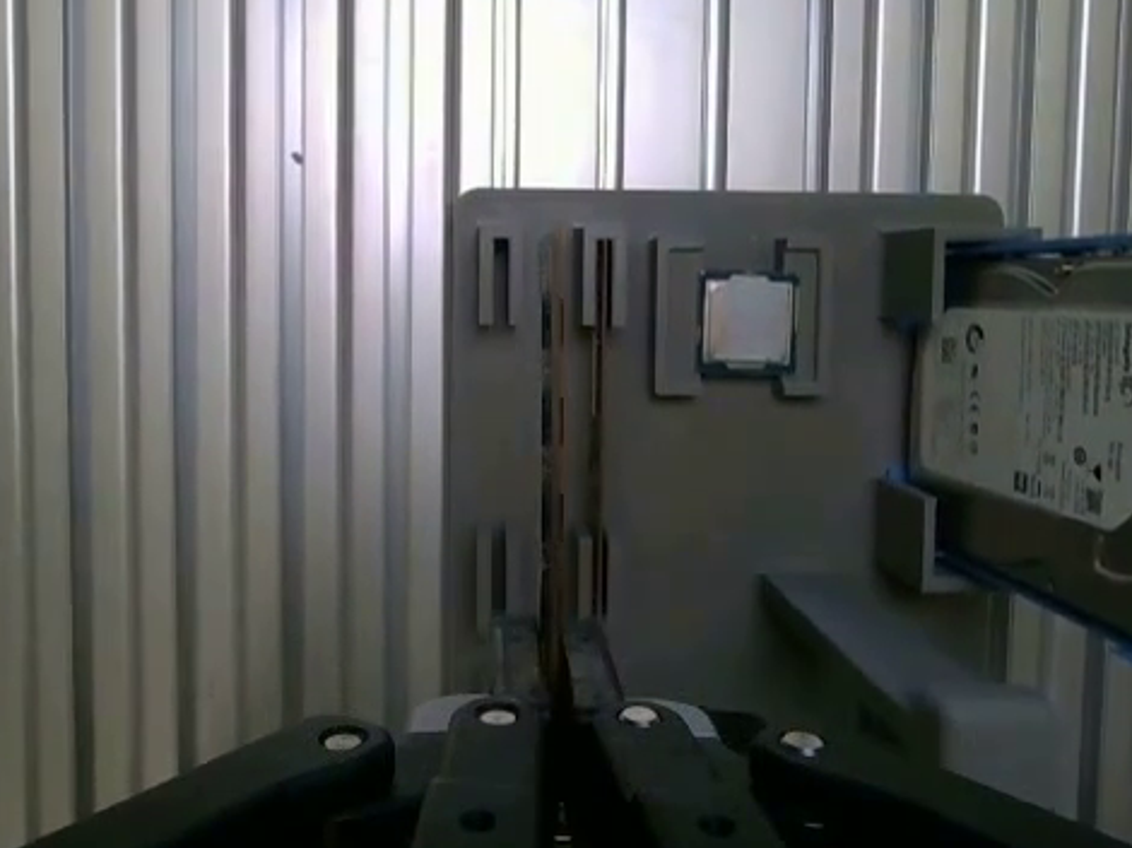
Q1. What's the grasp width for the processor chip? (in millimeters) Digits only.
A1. 34

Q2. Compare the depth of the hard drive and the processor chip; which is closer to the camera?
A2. hard drive

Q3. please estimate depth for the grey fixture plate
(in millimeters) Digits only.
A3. 356

